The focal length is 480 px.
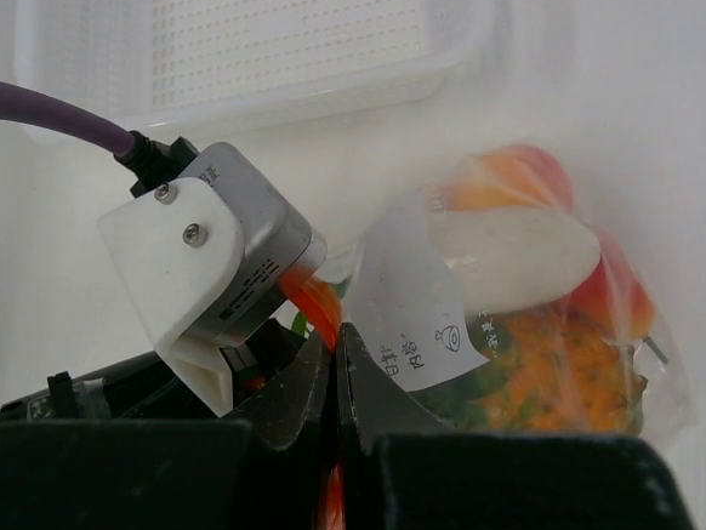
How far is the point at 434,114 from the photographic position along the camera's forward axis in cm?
39.1

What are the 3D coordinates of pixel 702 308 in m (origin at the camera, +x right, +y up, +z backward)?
(0.243, -0.030, -0.329)

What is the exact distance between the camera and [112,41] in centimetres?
42.2

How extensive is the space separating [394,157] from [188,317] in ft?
1.014

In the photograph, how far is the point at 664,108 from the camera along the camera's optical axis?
356 mm

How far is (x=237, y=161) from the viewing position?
4.62 inches

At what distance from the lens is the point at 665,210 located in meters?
0.344

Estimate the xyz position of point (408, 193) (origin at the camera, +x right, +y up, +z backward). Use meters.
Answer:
(0.044, 0.058, -0.384)

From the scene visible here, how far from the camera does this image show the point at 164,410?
0.527 feet

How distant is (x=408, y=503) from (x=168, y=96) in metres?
0.483

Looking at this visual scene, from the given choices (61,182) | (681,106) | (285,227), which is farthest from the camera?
(61,182)

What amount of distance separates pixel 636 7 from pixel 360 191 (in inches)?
10.17

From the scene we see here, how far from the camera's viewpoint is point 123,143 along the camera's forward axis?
4.80 inches

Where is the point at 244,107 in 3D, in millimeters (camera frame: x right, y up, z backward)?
(-72, 105, -316)

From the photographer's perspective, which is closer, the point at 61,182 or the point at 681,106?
the point at 681,106

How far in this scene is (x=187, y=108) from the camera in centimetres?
32.4

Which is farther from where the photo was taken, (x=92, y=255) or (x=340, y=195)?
(x=92, y=255)

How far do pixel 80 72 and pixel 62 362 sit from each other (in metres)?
0.254

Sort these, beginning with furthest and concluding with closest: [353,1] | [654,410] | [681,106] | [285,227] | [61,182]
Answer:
1. [61,182]
2. [353,1]
3. [681,106]
4. [654,410]
5. [285,227]

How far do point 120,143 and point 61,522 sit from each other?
112 millimetres

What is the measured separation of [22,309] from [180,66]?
27.6 centimetres

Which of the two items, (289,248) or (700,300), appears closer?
(289,248)

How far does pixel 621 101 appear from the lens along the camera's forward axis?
0.363 m
